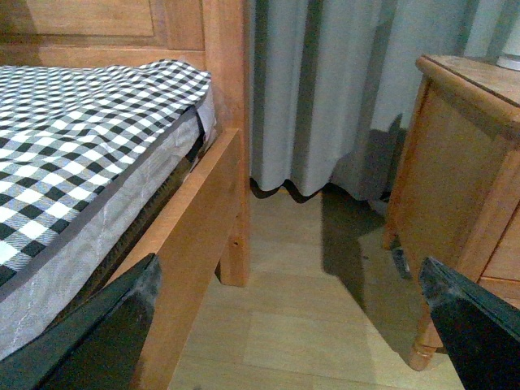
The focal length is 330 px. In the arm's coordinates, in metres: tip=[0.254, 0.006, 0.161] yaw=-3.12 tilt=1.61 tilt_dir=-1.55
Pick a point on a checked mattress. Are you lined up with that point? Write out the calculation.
Checked mattress: at (74, 138)
Going straight down, the gripper lands: below the image
Gap right in the image ≈ -0.155 m
Gap up in the image ≈ 0.168 m
Image right, in the arm's axes = (cos(yaw), sin(yaw)) = (cos(-3.12), sin(-3.12)) = (-1.000, -0.022)
Image up, in the arm's axes = (-sin(yaw), cos(yaw)) = (0.022, -1.000)
Move = gap right · image right + gap up · image up = -0.155 · (-1.000, -0.022) + 0.168 · (0.022, -1.000) = (0.159, -0.165) m
Target = tip + move = (0.254, 0.006) + (0.159, -0.165) = (0.413, -0.159) m
Distance to move = √(0.159² + (-0.165)²) = 0.229 m
Lined up (within 0.02 m)? 0.229 ≥ 0.02, so no
